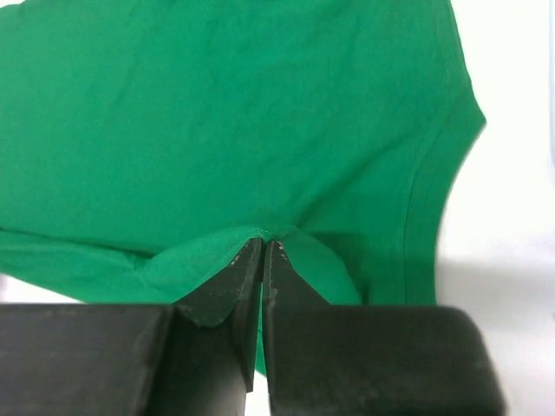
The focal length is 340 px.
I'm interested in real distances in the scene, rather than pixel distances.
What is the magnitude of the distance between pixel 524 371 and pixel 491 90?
157 millimetres

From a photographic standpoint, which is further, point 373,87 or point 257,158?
point 257,158

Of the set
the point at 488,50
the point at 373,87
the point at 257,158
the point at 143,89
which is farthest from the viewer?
the point at 143,89

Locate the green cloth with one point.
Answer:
(264, 234)

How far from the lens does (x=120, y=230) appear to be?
352mm

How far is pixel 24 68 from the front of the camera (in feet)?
1.280

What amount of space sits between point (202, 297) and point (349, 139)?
0.163 m

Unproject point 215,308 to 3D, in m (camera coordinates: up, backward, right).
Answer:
(-0.022, -0.078, -0.014)

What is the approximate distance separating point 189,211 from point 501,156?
9.16 inches

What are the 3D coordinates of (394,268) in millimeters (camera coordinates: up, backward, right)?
(-36, -219, 75)

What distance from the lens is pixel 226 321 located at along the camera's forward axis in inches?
2.67

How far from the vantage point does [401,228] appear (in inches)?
8.36

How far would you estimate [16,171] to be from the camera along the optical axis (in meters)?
0.426

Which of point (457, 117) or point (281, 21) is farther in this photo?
point (281, 21)

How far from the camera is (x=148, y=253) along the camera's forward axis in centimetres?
33.4

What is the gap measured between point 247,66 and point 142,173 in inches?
5.80

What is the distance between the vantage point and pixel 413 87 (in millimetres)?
196

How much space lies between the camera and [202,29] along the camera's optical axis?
0.864ft
